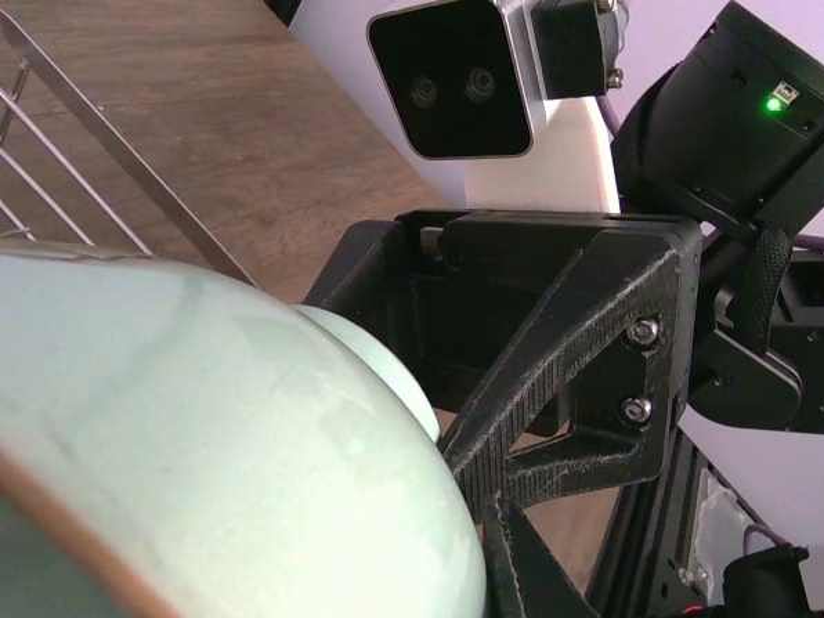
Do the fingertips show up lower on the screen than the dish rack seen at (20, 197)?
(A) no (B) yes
B
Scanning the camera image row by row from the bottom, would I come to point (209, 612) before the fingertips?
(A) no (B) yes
B
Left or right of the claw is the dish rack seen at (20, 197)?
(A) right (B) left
B
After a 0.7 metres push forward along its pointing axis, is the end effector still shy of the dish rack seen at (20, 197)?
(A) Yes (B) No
B
